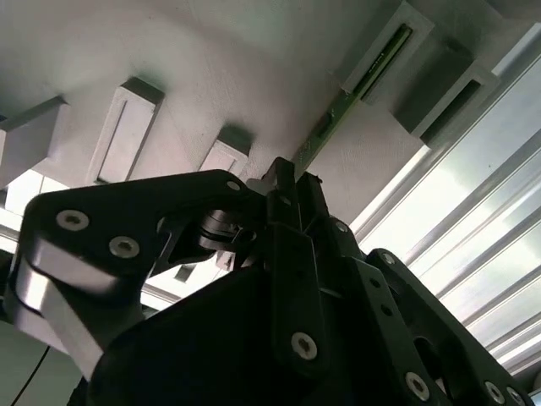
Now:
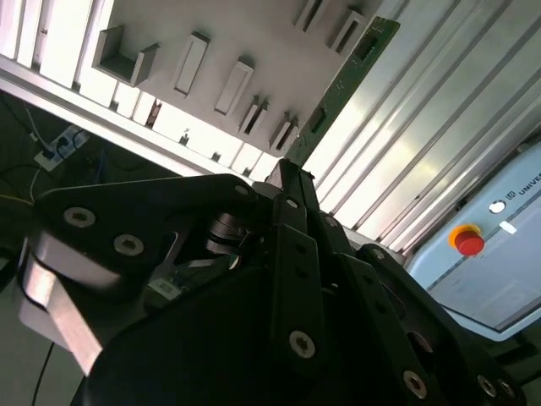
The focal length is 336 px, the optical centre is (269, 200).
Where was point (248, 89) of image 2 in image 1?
hidden
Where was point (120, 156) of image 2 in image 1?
hidden
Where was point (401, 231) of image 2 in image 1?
hidden
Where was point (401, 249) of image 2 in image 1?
hidden
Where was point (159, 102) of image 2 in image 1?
hidden
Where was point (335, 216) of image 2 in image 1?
hidden
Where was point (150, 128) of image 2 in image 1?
hidden
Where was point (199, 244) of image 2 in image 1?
on the gripper
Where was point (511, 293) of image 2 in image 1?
out of view
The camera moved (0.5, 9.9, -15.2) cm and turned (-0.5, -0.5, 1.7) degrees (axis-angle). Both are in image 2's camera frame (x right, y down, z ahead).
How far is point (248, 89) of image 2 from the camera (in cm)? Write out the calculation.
Same point in image 1: hidden, so can't triangulate
Estimated depth ≈ 33.2 cm
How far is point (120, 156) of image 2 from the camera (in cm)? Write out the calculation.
Same point in image 1: hidden, so can't triangulate
Estimated depth ≈ 128.3 cm
